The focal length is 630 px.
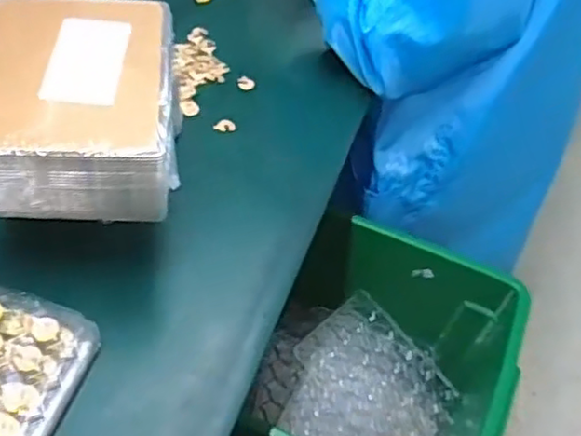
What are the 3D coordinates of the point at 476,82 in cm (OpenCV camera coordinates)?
(19.8, -14.5, 75.2)

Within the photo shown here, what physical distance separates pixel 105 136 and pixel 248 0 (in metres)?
0.474

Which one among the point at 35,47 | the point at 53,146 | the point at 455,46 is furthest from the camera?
the point at 455,46

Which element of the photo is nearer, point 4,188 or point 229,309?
point 4,188

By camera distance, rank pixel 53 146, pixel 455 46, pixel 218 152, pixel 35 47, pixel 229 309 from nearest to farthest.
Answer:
pixel 53 146
pixel 35 47
pixel 229 309
pixel 218 152
pixel 455 46

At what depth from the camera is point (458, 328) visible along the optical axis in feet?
2.786

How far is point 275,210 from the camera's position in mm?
580

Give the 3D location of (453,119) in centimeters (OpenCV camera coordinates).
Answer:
(18.2, -10.9, 77.7)

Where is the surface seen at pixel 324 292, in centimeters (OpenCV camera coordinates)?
(4.2, 9.9, 84.1)

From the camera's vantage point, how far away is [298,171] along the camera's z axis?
0.616 m

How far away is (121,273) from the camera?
53.9 centimetres

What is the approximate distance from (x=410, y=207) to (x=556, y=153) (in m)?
0.233

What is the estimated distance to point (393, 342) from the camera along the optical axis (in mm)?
800

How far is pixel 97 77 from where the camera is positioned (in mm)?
442

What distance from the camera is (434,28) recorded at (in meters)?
0.659

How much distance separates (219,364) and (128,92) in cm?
21.0

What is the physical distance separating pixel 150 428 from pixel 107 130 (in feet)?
0.683

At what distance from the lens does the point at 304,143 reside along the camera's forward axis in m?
0.647

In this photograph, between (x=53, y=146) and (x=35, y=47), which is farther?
(x=35, y=47)

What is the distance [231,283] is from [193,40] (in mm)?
342

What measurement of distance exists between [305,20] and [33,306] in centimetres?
50.2

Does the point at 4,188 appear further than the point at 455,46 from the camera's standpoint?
No

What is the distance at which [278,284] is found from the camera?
52.3cm
